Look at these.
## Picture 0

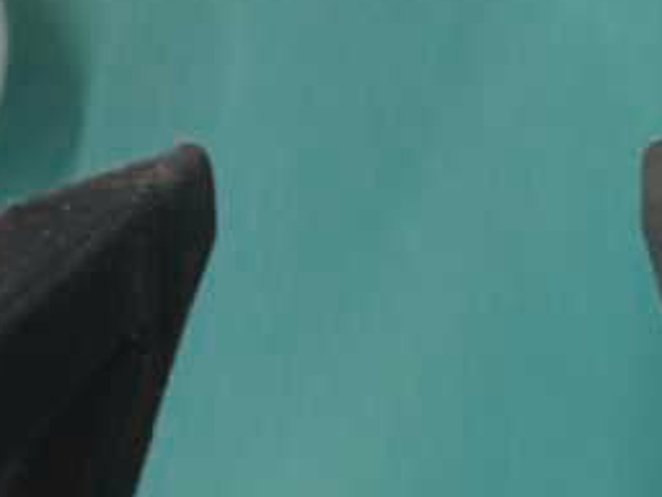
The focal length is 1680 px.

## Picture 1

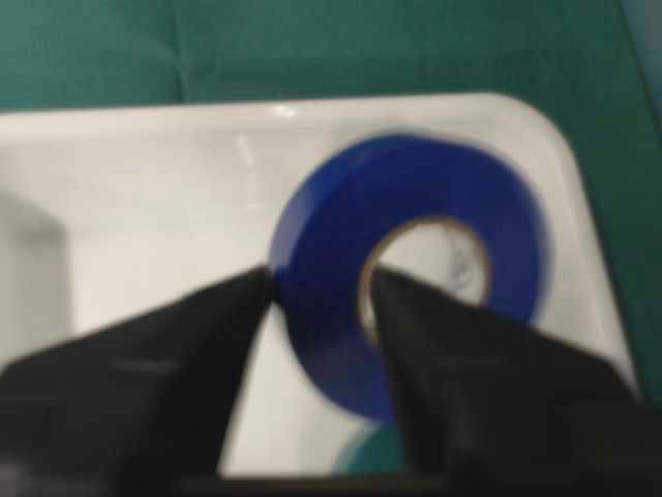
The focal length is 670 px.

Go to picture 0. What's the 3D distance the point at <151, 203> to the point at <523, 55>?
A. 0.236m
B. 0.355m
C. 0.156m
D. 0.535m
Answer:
C. 0.156m
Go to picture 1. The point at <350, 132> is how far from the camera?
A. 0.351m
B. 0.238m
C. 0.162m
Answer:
B. 0.238m
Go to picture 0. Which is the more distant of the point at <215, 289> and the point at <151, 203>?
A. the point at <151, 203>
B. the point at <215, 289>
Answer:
B. the point at <215, 289>
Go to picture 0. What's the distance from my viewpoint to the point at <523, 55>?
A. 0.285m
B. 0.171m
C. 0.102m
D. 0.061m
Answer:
A. 0.285m
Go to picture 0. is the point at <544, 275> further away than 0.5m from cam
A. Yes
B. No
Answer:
B. No
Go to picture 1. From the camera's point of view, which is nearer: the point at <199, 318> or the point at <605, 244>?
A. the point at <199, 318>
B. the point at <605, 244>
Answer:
A. the point at <199, 318>
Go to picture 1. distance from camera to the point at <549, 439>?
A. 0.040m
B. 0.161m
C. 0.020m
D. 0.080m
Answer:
D. 0.080m
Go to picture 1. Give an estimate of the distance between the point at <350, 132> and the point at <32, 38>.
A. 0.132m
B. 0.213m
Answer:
A. 0.132m
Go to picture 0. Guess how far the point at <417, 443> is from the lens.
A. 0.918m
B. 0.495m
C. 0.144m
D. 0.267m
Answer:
D. 0.267m
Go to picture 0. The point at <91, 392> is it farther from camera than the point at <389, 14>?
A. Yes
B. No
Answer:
B. No
